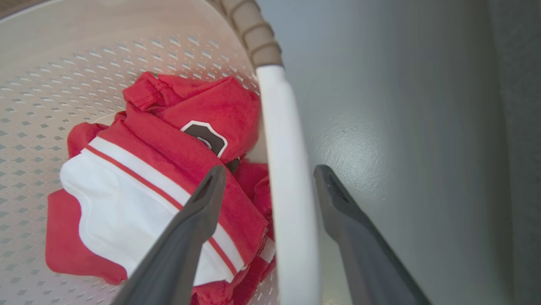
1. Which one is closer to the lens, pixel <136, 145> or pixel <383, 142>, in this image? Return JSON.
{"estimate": "pixel <136, 145>"}
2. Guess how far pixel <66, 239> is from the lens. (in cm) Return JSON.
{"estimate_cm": 17.3}
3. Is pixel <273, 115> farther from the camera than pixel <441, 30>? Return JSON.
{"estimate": false}
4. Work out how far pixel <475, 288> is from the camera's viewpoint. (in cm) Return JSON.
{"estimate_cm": 17.5}
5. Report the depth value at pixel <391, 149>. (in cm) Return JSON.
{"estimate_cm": 18.8}
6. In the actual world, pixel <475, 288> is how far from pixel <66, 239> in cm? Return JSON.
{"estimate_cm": 33.5}
